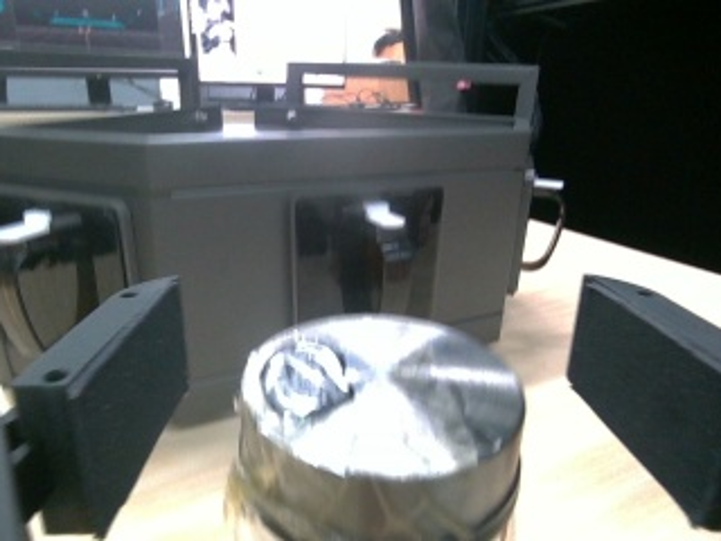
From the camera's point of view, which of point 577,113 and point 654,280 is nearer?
point 654,280

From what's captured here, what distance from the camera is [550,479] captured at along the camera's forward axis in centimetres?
21.1

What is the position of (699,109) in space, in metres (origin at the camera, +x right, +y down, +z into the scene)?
(0.801, -0.382, 1.203)

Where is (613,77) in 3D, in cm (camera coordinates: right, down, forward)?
(69.2, -52.8, 137.7)

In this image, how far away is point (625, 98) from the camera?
1360 mm

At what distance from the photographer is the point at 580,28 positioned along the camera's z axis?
1.447 m

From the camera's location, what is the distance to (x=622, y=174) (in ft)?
4.559

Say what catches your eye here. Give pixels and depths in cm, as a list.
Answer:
- tray-box [226, 170]: 20.2 cm

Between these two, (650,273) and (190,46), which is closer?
(650,273)

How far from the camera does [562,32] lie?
4.921ft

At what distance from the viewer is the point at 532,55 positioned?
1589 mm

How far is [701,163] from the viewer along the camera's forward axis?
3.982 ft

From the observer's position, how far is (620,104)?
1.370 metres

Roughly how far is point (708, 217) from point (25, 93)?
2184 mm

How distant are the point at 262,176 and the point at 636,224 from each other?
1.411m

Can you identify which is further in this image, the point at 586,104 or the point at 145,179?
the point at 586,104

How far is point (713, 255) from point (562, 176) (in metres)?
0.476

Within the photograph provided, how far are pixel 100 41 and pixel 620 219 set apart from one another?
1774mm
